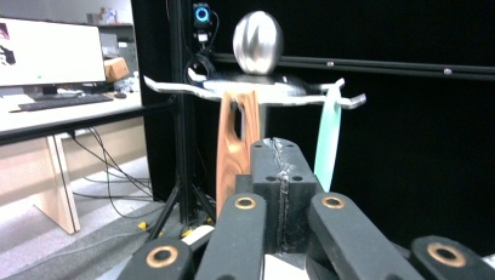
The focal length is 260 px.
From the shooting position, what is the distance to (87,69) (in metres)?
1.67

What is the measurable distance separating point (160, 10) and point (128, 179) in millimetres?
1389

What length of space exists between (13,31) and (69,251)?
1.19 metres

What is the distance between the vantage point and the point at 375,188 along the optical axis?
1037mm

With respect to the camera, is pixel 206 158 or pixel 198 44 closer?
pixel 198 44

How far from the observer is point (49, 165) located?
1361 mm

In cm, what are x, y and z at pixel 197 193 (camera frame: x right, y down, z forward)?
(-29.0, 30.8, 152.1)

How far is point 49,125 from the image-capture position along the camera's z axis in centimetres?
91.3

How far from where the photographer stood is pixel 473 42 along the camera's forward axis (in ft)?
2.56

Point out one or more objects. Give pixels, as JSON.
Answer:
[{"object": "wooden handle", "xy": [234, 148]}]

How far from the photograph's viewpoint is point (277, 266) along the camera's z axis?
20.80 inches

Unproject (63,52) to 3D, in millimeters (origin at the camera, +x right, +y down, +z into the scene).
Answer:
(-1079, -513, 1554)

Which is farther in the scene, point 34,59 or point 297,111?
point 34,59

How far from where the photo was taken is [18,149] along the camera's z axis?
1.24m

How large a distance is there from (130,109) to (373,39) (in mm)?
1005

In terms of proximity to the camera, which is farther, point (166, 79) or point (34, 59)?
point (34, 59)

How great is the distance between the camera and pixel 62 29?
60.04 inches

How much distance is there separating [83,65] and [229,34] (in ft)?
3.42
